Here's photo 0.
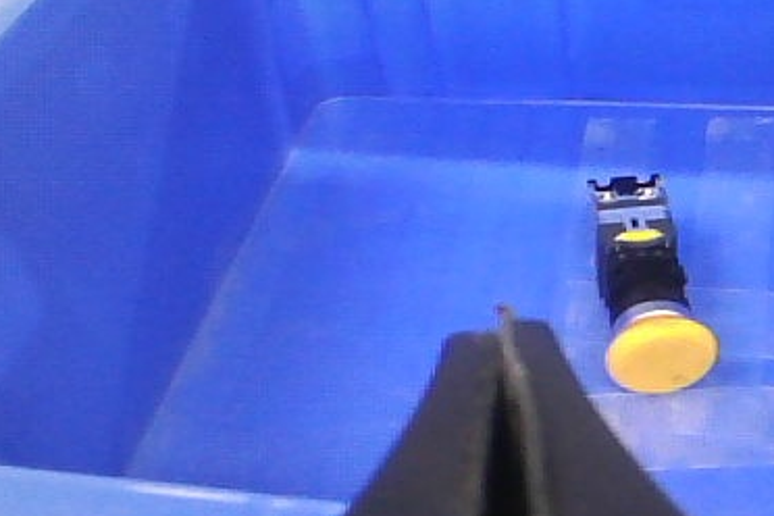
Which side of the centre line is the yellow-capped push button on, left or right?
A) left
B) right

B) right

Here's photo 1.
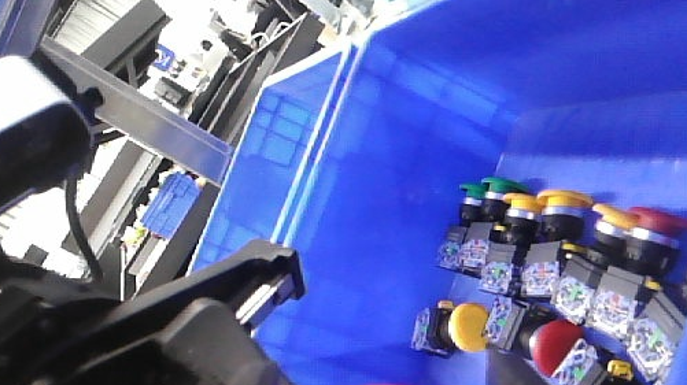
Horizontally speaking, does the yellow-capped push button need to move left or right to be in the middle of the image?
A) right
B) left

B) left

